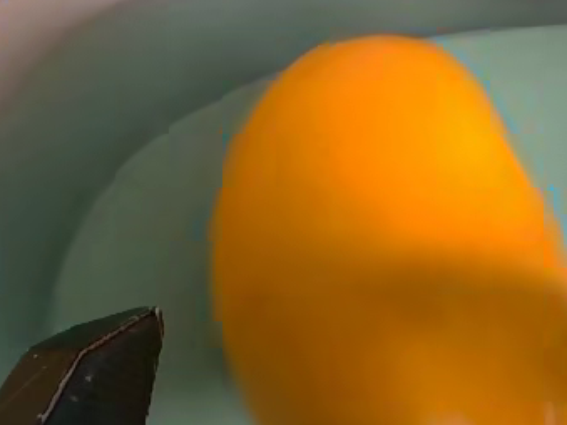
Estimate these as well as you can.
Q: Tell me the distance from the viewpoint to the mango at (405, 352). (Unit: m)
A: 0.088
Q: The mango at (405, 352) is how far from the surface at (30, 417) (m)?
A: 0.047
Q: For my depth test, please say which of the surface at (131, 106) and the surface at (449, 111) is the farther object.
A: surface at (131, 106)
Q: Judging from the image, how far is the surface at (526, 204) from the surface at (12, 283) (m)?
A: 0.095
